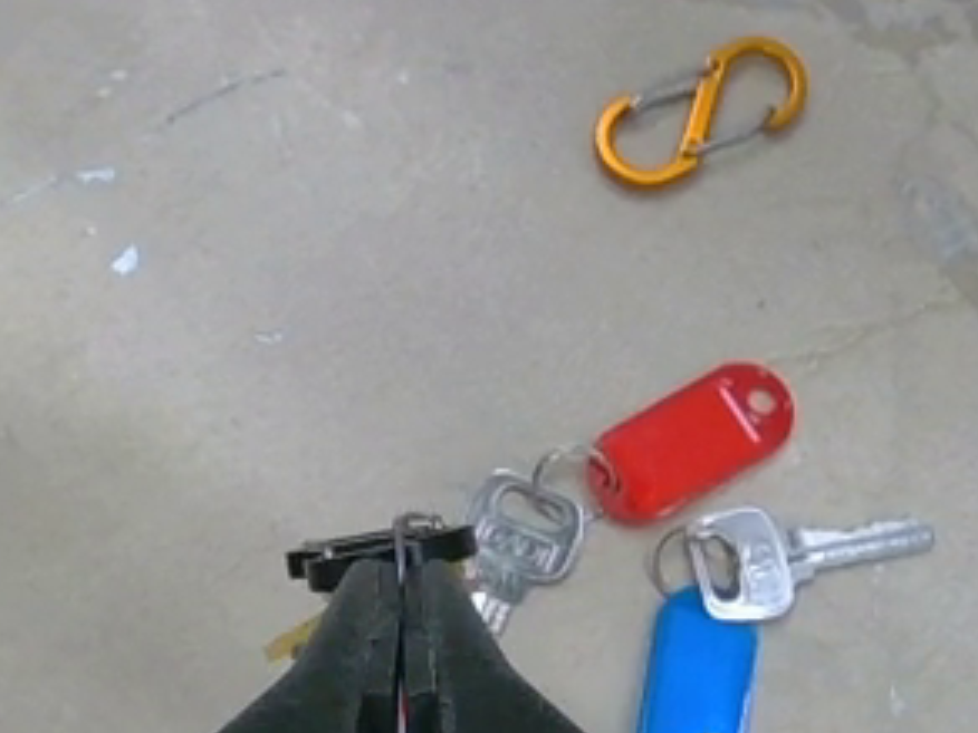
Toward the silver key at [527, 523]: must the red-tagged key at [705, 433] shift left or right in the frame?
left
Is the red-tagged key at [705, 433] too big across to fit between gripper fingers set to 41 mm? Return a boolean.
false
